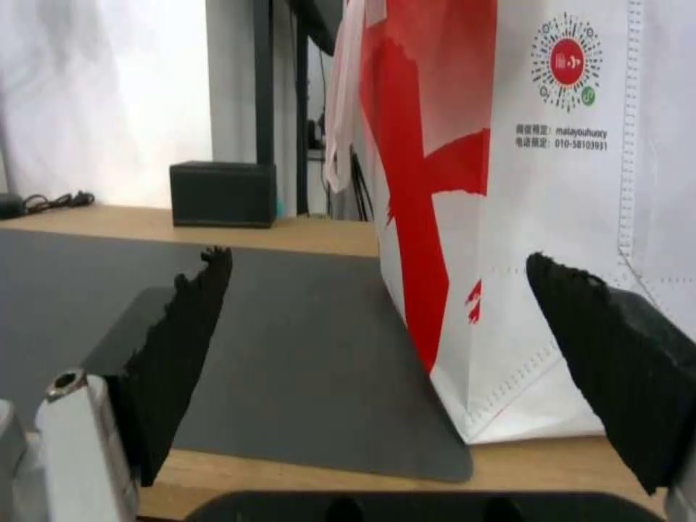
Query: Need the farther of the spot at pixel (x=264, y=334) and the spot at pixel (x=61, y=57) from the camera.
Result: The spot at pixel (x=61, y=57)
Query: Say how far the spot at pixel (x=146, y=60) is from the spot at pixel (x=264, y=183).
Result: Around 390 millimeters
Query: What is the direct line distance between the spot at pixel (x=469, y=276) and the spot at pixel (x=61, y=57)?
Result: Around 1037 millimeters
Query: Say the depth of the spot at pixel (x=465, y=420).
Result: Around 233 millimeters
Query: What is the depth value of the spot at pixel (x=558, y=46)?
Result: Around 203 millimeters
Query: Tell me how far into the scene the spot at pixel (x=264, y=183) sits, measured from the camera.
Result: Around 726 millimeters
